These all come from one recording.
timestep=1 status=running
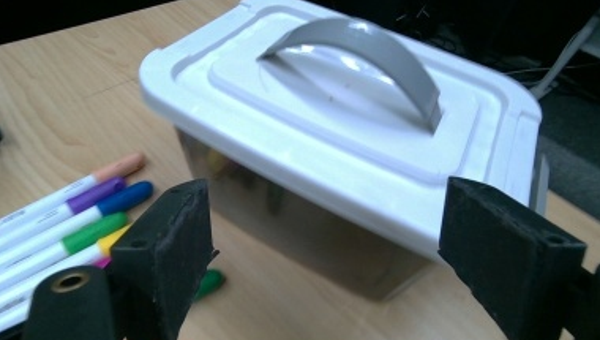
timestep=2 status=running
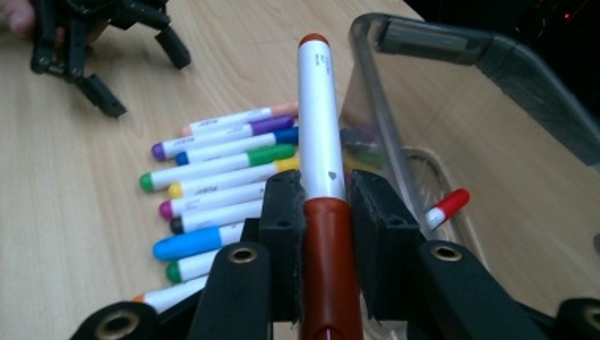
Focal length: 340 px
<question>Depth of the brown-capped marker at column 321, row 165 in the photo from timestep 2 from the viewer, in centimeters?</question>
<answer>approximately 10.6 centimetres</answer>
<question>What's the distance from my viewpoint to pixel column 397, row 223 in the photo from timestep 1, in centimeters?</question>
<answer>approximately 16.7 centimetres</answer>
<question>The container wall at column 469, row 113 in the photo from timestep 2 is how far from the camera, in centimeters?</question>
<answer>approximately 32.7 centimetres</answer>
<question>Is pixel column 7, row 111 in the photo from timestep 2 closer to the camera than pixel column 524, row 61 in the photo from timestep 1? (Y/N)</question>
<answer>Y</answer>
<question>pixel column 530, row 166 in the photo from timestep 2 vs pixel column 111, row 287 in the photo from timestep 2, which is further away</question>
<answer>pixel column 530, row 166 in the photo from timestep 2</answer>
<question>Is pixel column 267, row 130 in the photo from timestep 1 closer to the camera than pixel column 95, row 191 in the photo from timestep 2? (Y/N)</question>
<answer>Y</answer>
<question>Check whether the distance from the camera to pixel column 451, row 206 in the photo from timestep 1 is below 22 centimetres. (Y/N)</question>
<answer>Y</answer>
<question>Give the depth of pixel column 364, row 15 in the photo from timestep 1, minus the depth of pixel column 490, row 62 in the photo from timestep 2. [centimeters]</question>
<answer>124.7 centimetres</answer>
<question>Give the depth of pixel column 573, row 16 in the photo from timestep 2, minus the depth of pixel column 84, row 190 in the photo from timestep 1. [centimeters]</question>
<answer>134.6 centimetres</answer>
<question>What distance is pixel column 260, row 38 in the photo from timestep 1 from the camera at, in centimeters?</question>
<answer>approximately 25.2 centimetres</answer>
